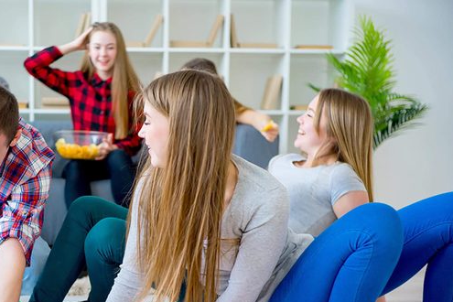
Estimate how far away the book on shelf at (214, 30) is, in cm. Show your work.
Opposite edges: (223, 15), (207, 46)
Actual size ~ 23.6 cm
Size in pixels = sqrt((223 - 207)**2 + (46 - 15)**2) = 35 px
Focal length ~ 620 px
Depth = focal length * actual size / size in pixels = 620 * 23.6 / 35 = 418.1 cm
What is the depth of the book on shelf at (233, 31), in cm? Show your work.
Opposite edges: (233, 13), (233, 47)
Actual size ~ 22.8 cm
Size in pixels = 47 - 13 = 34 px
Depth = focal length * actual size / size in pixels = 620 * 22.8 / 34 = 415.8 cm
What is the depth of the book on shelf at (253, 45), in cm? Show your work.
Opposite edges: (235, 45), (277, 45)
Actual size ~ 28.4 cm
Size in pixels = 277 - 235 = 42 px
Depth = focal length * actual size / size in pixels = 620 * 28.4 / 42 = 419.2 cm
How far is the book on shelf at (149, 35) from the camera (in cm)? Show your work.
Opposite edges: (127, 46), (163, 16)
Actual size ~ 31.2 cm
Size in pixels = sqrt((163 - 127)**2 + (46 - 16)**2) = 47 px
Depth = focal length * actual size / size in pixels = 620 * 31.2 / 47 = 411.6 cm
